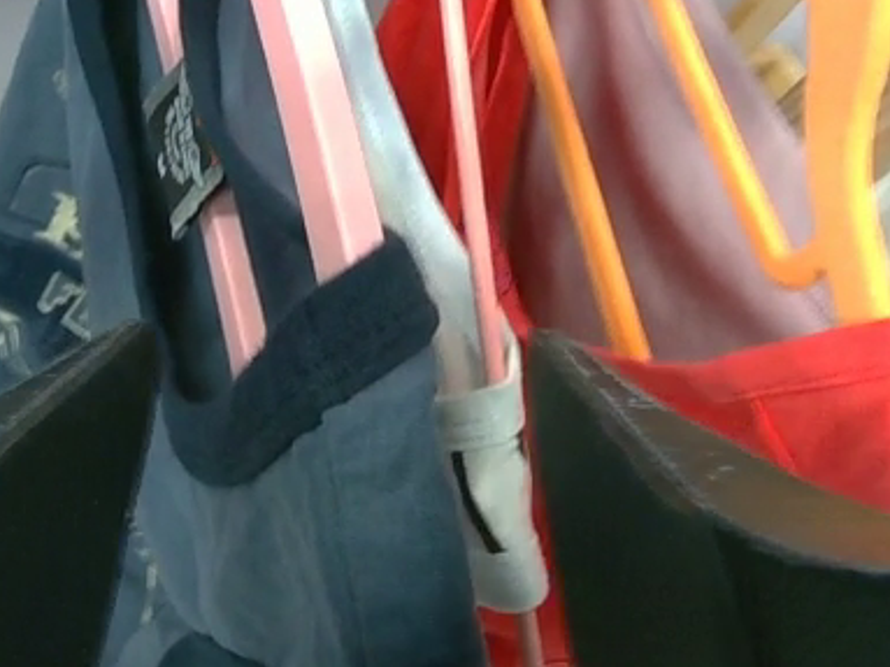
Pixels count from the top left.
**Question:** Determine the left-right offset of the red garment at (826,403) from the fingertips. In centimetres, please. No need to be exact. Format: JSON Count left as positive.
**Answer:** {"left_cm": -9}

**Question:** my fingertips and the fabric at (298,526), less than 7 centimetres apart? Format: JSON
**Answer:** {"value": true}

